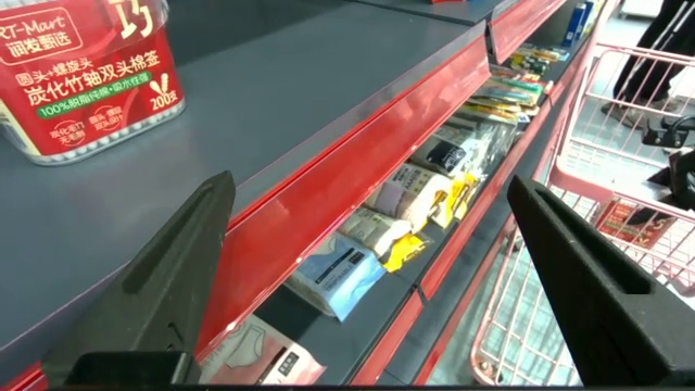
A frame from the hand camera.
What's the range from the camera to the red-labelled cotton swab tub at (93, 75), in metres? That's 0.161 metres.
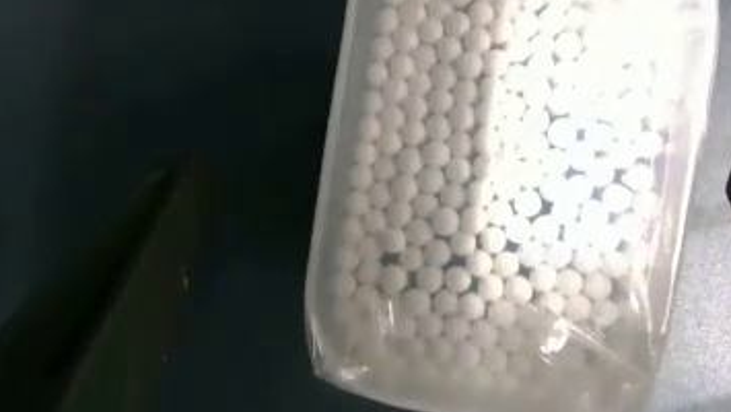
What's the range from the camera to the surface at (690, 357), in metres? That's 0.179 metres.
